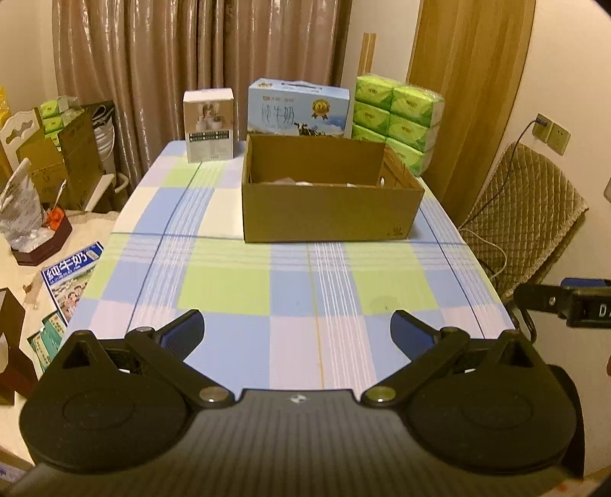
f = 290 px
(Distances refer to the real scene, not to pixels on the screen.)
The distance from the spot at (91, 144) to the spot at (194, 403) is 155.4 centimetres.
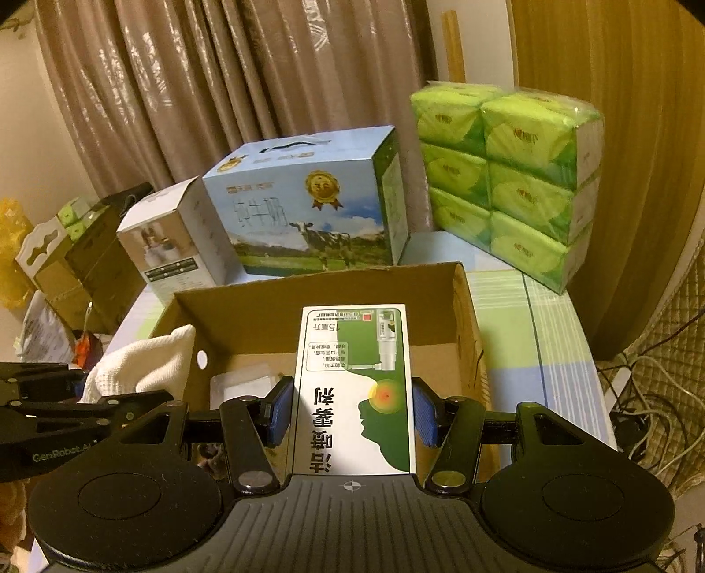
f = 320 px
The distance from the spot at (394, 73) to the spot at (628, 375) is 120.6 centimetres.
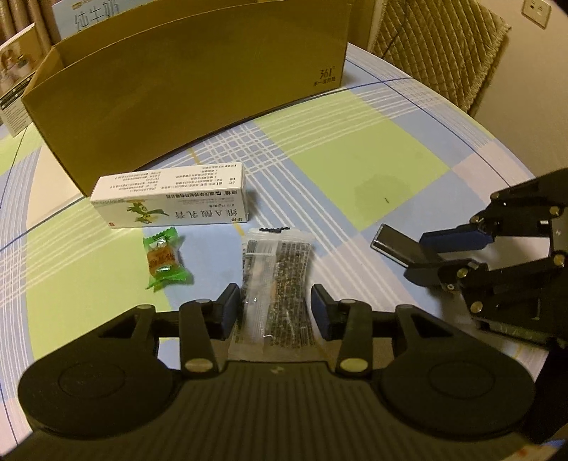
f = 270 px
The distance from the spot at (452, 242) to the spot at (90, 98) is 28.8 centimetres.
